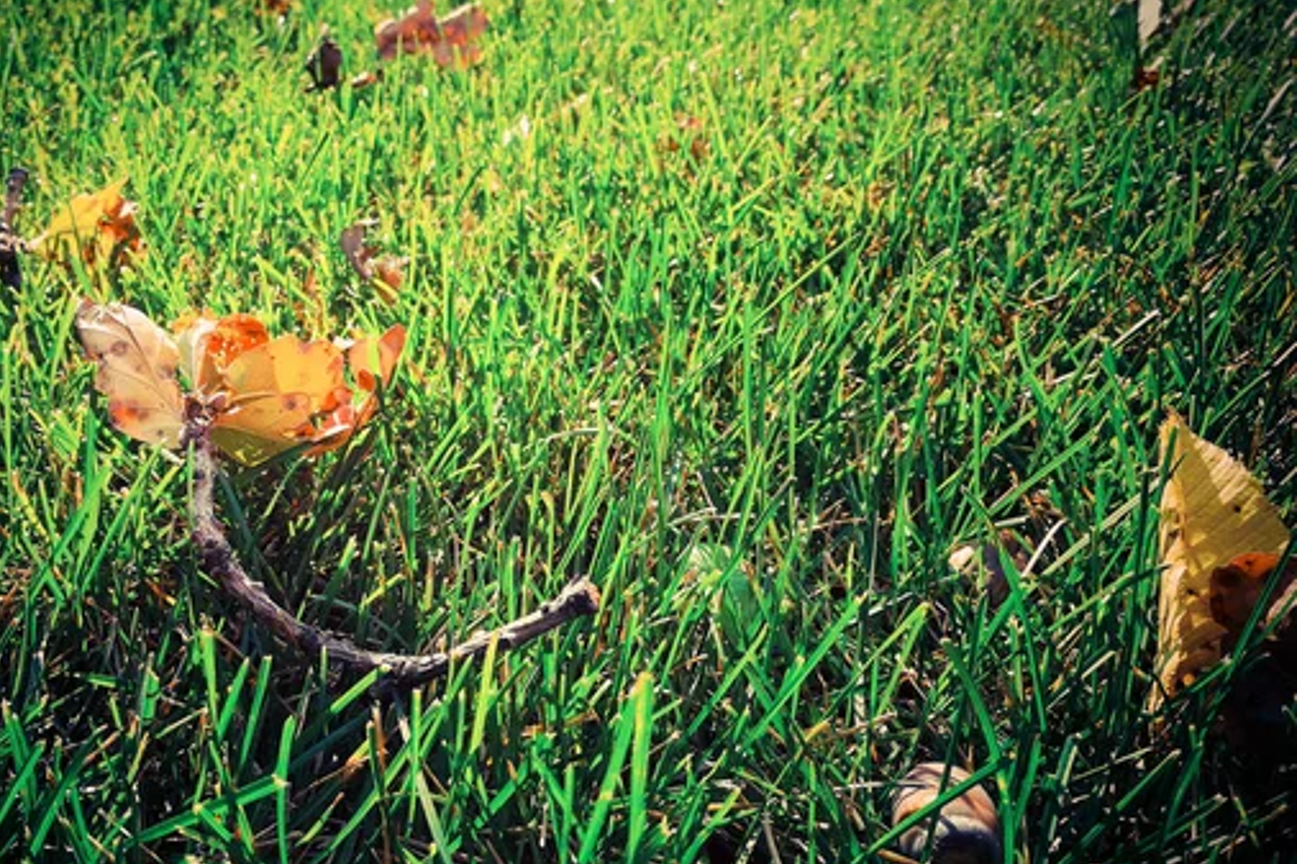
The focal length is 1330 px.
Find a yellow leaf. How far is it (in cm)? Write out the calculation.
Position in the image: (1203, 549)
Edges: (1182, 688), (1216, 447)
Size in pixels = √((1216 - 1182)² + (688 - 447)²) = 243 px
Physical size ≈ 5.2 cm
Depth = focal length × physical size / size in pixels = 1330 × 5.2 / 243 = 28.5 cm
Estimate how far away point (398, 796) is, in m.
0.265
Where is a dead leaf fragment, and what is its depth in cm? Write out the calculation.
Position in the image: (234, 380)
Edges: (88, 355), (378, 398)
Size in pixels = √((378 - 88)² + (398 - 355)²) = 293 px
Physical size ≈ 7.2 cm
Depth = focal length × physical size / size in pixels = 1330 × 7.2 / 293 = 32.7 cm
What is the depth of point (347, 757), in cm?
28.7
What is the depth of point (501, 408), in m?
0.362
